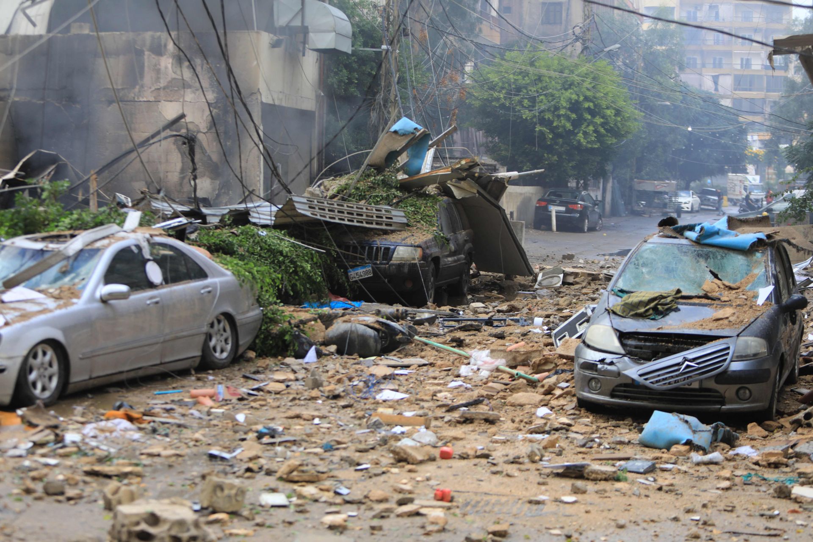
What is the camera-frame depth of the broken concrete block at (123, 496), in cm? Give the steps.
Edge pixels: (102, 495), (140, 495)
Real span across the view ≈ 19.3 cm
Span in pixels = 140 - 102 = 38 px
Focal length ≈ 1630 px
Distance = focal length · real span / span in pixels = 1630 · 19.3 / 38 = 827.9 cm
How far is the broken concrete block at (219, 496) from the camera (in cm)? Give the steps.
Edge pixels: (199, 494), (245, 494)
Real span across the view ≈ 24.0 cm
Span in pixels = 245 - 199 = 46 px
Distance = focal length · real span / span in pixels = 1630 · 24.0 / 46 = 850.4 cm
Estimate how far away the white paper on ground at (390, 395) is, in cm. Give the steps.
Edge pixels: (376, 395), (409, 395)
Real span across the view ≈ 30.5 cm
Span in pixels = 409 - 376 = 33 px
Distance = focal length · real span / span in pixels = 1630 · 30.5 / 33 = 1506.5 cm
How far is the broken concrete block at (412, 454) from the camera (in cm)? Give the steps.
Edge pixels: (390, 452), (435, 455)
Real span across the view ≈ 31.2 cm
Span in pixels = √((435 - 390)² + (455 - 452)²) = 45 px
Distance = focal length · real span / span in pixels = 1630 · 31.2 / 45 = 1130.1 cm
